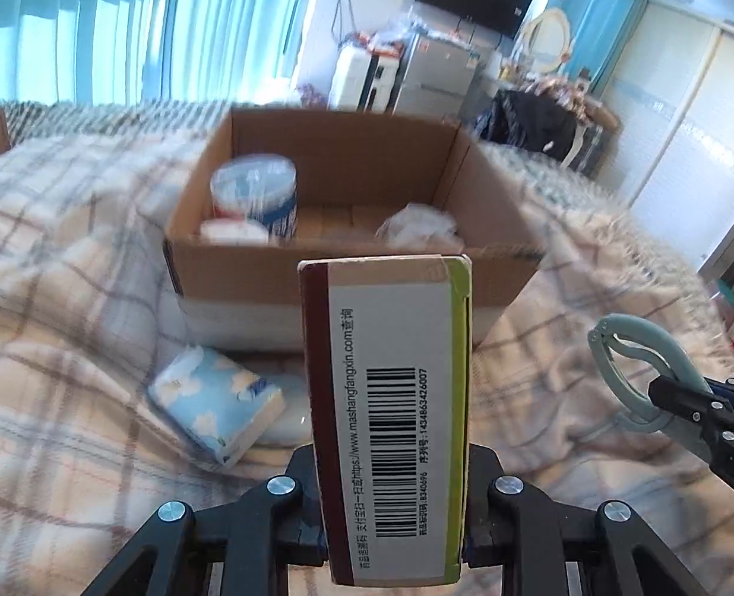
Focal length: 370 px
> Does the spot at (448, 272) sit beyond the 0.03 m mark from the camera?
Yes.
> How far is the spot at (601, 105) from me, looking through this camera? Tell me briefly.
1.959 m from the camera.
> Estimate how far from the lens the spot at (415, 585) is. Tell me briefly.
Roughly 0.064 m.
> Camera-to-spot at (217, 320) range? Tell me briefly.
Estimated at 0.200 m.
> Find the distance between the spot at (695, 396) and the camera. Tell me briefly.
Estimated at 0.127 m.
